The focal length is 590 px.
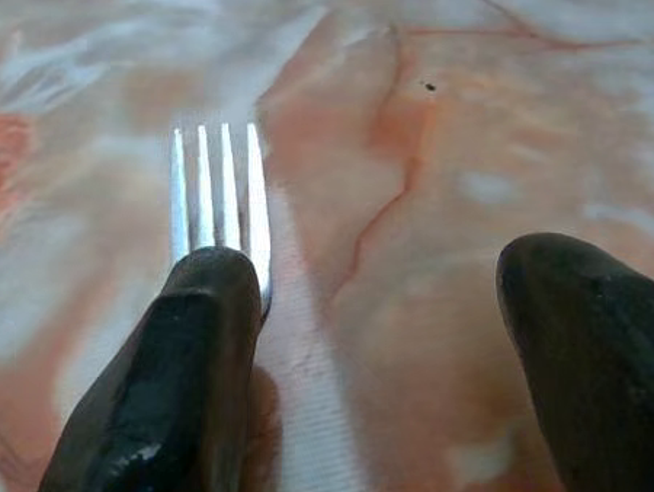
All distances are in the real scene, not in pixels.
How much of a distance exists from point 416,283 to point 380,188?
31 mm

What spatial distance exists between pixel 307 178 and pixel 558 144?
0.070m

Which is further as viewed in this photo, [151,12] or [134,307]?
[151,12]

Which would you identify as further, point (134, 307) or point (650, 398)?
point (134, 307)

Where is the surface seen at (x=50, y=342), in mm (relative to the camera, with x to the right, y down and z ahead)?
(-61, 21, 123)

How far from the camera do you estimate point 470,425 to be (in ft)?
0.370

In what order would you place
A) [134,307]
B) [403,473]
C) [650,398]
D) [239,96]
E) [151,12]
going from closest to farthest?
[650,398] → [403,473] → [134,307] → [239,96] → [151,12]

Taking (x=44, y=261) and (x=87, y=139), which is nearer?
(x=44, y=261)

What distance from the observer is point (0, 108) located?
0.175m

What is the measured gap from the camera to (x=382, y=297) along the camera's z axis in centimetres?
13.1

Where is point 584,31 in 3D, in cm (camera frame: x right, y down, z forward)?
(8.5, -7.1, 20.1)

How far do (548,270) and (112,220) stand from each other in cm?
10.5

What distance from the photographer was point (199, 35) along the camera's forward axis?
198mm

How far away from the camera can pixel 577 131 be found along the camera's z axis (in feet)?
0.552

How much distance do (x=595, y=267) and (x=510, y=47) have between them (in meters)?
0.133

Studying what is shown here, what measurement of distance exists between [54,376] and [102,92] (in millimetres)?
97

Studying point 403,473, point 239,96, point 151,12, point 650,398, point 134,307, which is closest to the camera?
point 650,398

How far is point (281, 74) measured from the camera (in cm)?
18.4

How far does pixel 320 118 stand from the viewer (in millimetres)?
170

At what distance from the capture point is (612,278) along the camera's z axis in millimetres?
78

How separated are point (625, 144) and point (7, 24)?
20.6 cm

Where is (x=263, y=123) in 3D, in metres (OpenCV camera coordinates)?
(-0.019, -0.035, 0.169)

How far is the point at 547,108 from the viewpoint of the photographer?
0.572 ft
